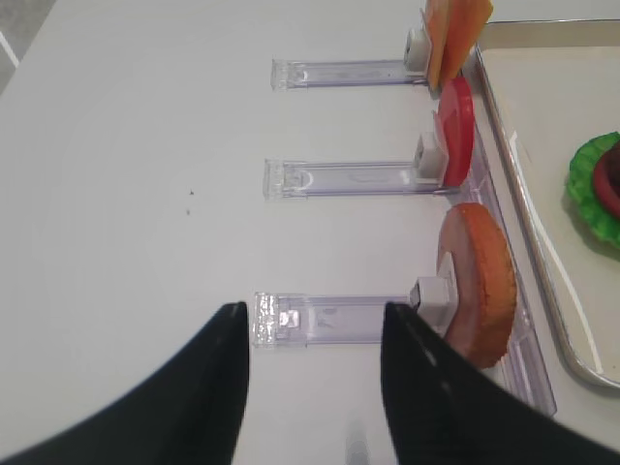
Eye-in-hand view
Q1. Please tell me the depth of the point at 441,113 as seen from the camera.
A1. 37.3 cm

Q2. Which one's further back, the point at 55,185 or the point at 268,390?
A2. The point at 55,185

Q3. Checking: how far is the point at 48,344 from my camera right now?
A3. 32.9 cm

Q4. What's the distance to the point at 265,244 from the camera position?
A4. 36.9 cm

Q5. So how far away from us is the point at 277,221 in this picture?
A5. 38.1 cm

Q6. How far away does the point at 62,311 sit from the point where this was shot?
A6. 34.3 cm

